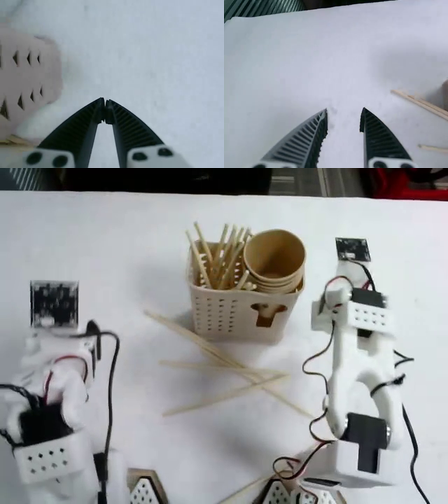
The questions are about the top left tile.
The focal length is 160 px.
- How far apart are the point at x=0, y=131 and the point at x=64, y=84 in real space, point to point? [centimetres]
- ~9.5 cm
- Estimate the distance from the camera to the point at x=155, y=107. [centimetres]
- ~18.6 cm
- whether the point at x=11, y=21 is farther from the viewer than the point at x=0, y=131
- Yes
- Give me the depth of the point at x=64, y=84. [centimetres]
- ~18.3 cm
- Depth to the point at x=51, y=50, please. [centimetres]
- ~16.6 cm
